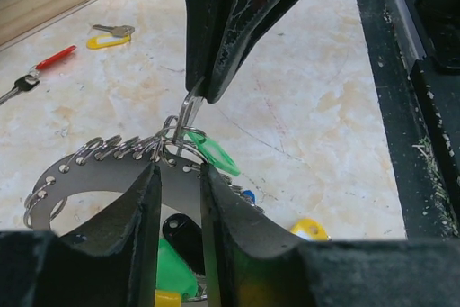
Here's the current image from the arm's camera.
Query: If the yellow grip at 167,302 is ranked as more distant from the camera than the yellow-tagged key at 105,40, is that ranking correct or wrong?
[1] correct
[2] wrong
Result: 2
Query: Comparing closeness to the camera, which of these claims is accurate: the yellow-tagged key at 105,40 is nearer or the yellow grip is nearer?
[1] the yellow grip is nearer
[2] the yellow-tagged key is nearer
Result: 1
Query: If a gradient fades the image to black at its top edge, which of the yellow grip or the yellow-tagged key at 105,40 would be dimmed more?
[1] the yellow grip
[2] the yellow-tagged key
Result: 2
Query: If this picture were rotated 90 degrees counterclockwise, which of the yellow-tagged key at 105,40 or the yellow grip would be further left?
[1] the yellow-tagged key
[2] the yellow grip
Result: 1
